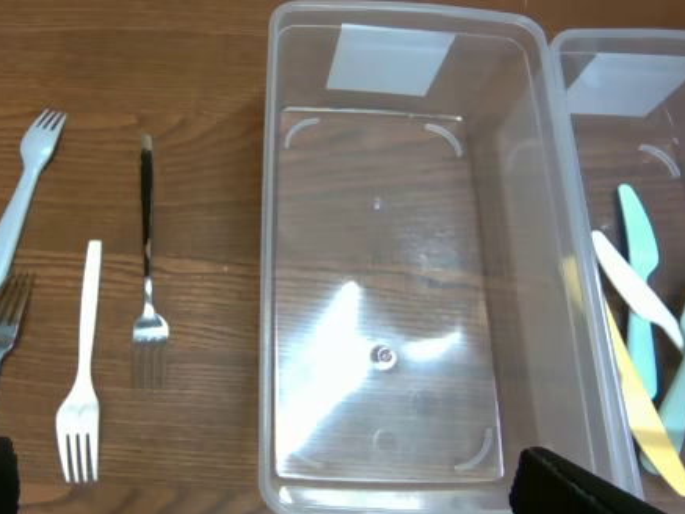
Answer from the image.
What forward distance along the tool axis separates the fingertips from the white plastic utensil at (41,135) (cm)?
33.4 centimetres

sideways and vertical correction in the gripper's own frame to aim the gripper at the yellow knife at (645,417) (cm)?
right by 25.9 centimetres and down by 16.3 centimetres

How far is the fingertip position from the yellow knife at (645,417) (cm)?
36.7 centimetres

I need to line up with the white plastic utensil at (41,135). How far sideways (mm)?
left by 177 millimetres

